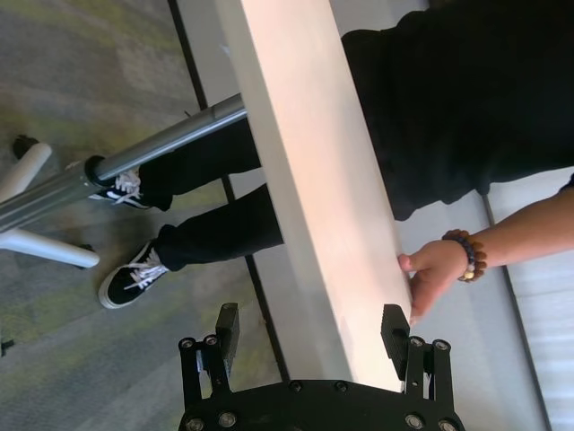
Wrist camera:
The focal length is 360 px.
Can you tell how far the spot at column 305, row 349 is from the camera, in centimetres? Approximately 159.4 centimetres.
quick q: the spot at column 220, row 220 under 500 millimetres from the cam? No.
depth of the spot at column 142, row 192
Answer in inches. The spot at column 142, row 192 sits about 40.6 inches away.
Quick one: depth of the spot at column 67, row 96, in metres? 1.000 metres from the camera.
